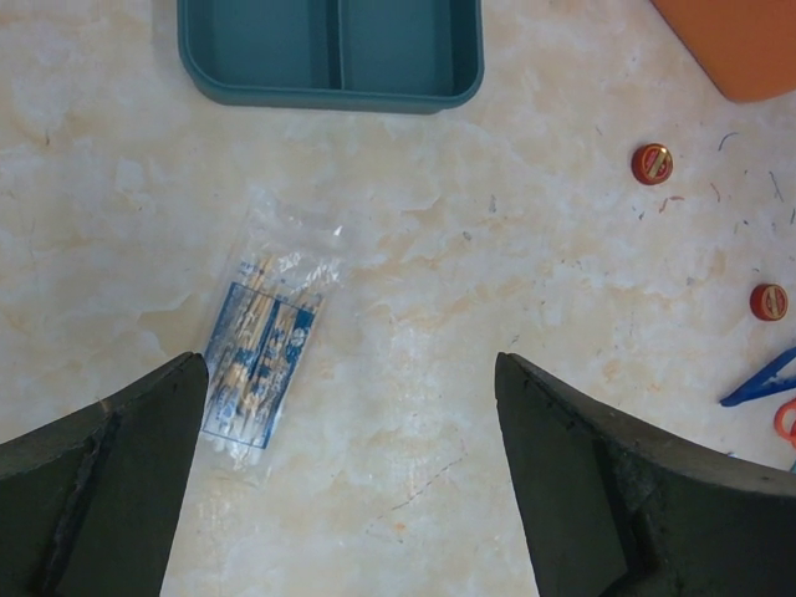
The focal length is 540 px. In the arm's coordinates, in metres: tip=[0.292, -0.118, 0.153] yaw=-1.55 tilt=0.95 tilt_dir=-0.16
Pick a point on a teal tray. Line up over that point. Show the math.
Teal tray: at (330, 55)
Where the gripper would land: (284, 351)
Offset right in the picture ≈ 0.021 m
Offset up in the picture ≈ 0.159 m
Picture right, in the arm's axes = (cos(yaw), sin(yaw)) = (cos(-1.55), sin(-1.55)) = (0.021, -1.000)
Picture up, in the arm's axes = (-sin(yaw), cos(yaw)) = (1.000, 0.021)
Move = offset right × picture right + offset up × picture up = 0.021 × (0.021, -1.000) + 0.159 × (1.000, 0.021) = (0.159, -0.018) m
Target = tip + move = (0.292, -0.118) + (0.159, -0.018) = (0.451, -0.136) m
Length of the move = √(0.159² + (-0.018)²) = 0.160 m
Lined up already (within 0.02 m)? 0.160 ≥ 0.02, so no
